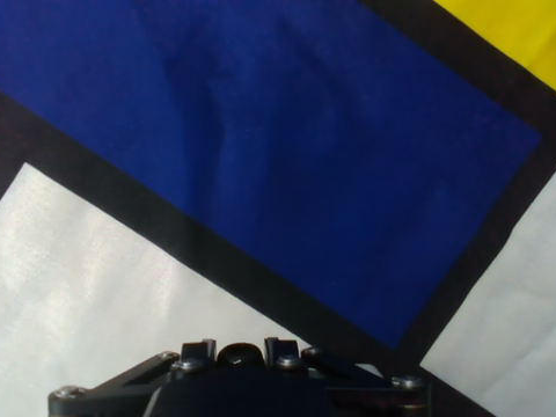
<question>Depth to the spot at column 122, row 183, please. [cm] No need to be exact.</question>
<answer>30 centimetres.</answer>
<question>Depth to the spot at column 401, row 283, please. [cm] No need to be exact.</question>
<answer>32 centimetres.</answer>
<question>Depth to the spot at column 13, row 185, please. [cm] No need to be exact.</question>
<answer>29 centimetres.</answer>
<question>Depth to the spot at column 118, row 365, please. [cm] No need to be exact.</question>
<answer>31 centimetres.</answer>
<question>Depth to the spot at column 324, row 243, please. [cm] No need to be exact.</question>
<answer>32 centimetres.</answer>
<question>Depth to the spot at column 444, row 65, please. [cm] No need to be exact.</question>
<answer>31 centimetres.</answer>
